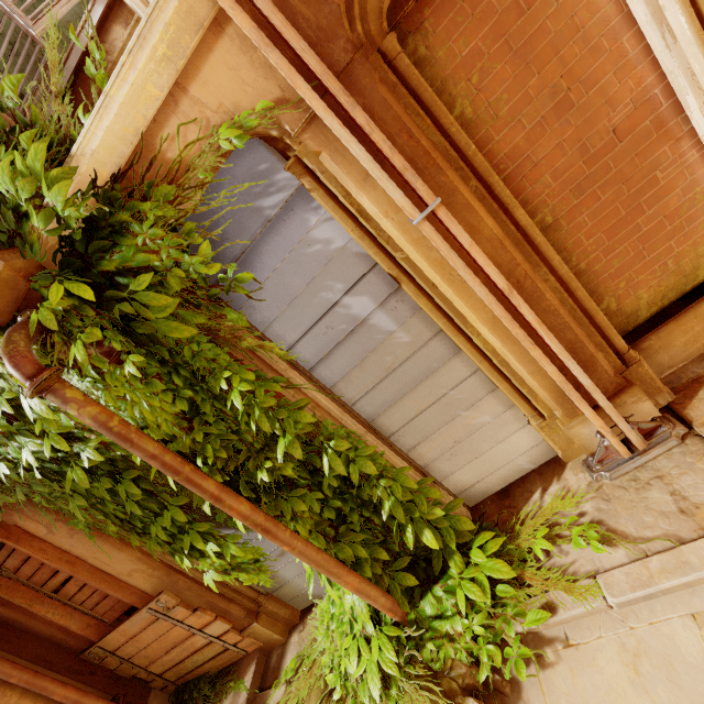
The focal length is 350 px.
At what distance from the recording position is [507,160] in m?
2.71

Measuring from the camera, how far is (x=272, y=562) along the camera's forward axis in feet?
14.9

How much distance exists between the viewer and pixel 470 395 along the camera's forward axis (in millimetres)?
3387

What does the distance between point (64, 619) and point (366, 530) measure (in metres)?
4.78

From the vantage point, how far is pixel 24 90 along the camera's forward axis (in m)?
2.66

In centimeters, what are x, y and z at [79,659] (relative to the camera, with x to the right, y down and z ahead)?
(-399, 450, 516)

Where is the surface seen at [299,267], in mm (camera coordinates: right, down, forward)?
(-433, -697, 2916)

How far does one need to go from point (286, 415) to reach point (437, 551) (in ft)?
6.80

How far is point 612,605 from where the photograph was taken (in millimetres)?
2529

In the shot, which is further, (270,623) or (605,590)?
(270,623)

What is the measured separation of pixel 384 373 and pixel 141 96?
105 inches

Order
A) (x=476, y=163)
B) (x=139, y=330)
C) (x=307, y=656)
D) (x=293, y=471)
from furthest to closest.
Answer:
(x=307, y=656) → (x=293, y=471) → (x=139, y=330) → (x=476, y=163)

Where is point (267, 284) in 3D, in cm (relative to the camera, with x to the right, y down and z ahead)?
(-71, -57, 298)

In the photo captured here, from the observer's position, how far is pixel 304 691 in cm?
379

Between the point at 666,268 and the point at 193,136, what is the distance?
3873 millimetres

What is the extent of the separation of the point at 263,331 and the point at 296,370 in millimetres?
488

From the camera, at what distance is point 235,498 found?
9.28 feet

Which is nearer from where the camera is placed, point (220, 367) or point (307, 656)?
point (220, 367)

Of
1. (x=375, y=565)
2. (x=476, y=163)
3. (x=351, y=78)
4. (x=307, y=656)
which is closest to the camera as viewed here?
(x=351, y=78)

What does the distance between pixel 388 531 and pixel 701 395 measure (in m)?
3.02

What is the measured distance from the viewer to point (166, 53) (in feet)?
6.83

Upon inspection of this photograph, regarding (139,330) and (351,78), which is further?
(139,330)

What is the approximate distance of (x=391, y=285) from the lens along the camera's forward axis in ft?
9.70
